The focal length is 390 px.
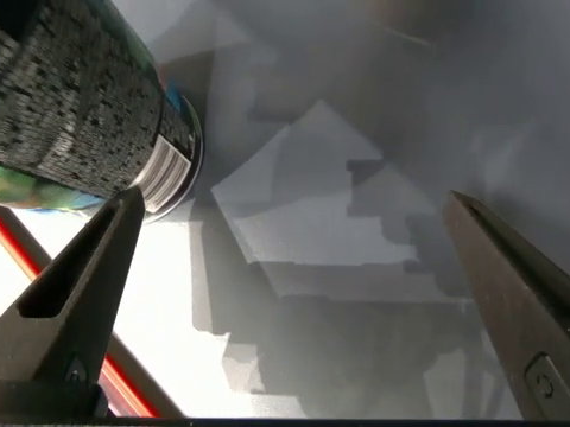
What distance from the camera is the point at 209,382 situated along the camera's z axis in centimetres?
15.6

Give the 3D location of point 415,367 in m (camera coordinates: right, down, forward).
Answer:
(0.052, 0.062, 0.158)

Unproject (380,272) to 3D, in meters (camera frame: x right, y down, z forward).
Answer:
(0.040, 0.025, 0.164)

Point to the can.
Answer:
(44, 107)

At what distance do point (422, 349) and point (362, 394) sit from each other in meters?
0.03

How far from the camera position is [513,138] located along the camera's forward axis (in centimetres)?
17.3

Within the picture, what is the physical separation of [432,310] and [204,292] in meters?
0.10

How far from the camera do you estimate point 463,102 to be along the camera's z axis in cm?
17.5

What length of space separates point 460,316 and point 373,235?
0.05 meters

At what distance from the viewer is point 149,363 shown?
0.516 ft

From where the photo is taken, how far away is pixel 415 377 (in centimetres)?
15.7

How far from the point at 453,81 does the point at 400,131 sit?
34 mm

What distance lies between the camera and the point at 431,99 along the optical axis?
0.17 meters

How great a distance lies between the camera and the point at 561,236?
0.550 feet

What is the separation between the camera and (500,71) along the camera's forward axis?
178 millimetres
